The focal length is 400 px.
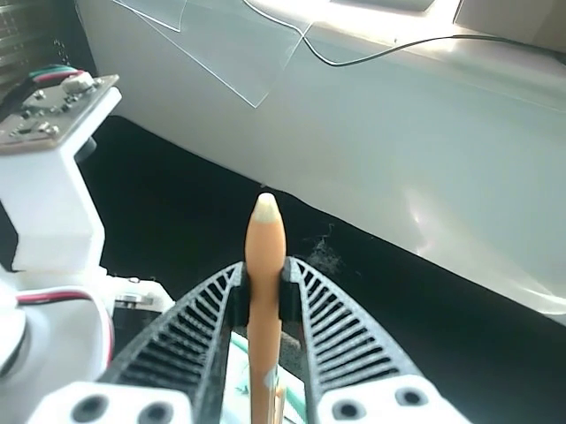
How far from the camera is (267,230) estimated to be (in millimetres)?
126

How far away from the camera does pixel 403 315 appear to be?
465 millimetres

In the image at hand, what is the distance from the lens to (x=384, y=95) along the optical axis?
0.393m

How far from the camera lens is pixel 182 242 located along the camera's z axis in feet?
1.759

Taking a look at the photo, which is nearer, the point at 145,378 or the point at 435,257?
the point at 145,378

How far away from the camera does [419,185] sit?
449 mm

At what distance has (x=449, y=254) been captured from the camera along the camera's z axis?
1.632 ft

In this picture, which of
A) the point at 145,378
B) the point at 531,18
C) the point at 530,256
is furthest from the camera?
the point at 530,256

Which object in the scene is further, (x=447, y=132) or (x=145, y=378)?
(x=447, y=132)

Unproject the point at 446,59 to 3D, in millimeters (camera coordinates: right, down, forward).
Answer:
(129, -130, 340)

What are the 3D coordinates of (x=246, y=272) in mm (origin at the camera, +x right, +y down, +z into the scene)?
(-16, 20, 131)

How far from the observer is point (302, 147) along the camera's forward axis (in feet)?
1.680

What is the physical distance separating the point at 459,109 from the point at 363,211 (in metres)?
0.206

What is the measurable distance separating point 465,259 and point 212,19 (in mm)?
409

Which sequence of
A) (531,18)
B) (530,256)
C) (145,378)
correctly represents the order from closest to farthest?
(145,378)
(531,18)
(530,256)

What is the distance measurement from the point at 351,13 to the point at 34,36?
56.1 cm

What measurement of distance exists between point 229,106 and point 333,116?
6.57 inches

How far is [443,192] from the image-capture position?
17.19 inches

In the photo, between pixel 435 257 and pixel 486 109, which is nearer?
pixel 486 109

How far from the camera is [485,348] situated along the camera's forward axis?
44.0 centimetres

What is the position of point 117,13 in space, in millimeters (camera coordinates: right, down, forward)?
(-245, -275, 554)

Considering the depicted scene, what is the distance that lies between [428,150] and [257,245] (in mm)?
326

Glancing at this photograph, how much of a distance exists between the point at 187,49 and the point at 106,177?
0.821 feet
